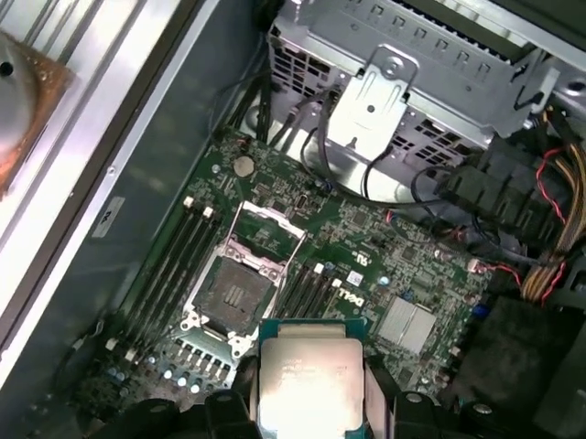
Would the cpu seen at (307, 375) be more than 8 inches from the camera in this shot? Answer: nope
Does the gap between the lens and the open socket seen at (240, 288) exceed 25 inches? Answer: nope
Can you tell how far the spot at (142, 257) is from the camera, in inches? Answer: Seen from the camera, the spot at (142, 257) lies at a depth of 13.4 inches.
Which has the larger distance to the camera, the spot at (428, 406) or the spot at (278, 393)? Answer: Seen from the camera, of the spot at (428, 406) and the spot at (278, 393) the further one is the spot at (278, 393).
